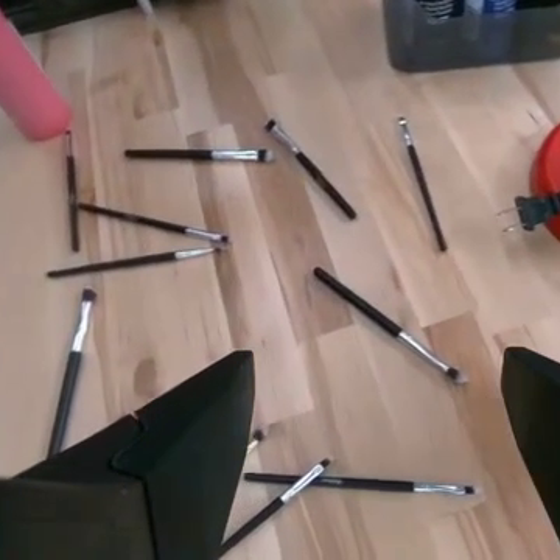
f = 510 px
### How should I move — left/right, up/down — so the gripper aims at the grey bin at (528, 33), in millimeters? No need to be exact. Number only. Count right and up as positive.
[157, 105]

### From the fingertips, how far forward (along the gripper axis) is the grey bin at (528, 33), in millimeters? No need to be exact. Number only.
403

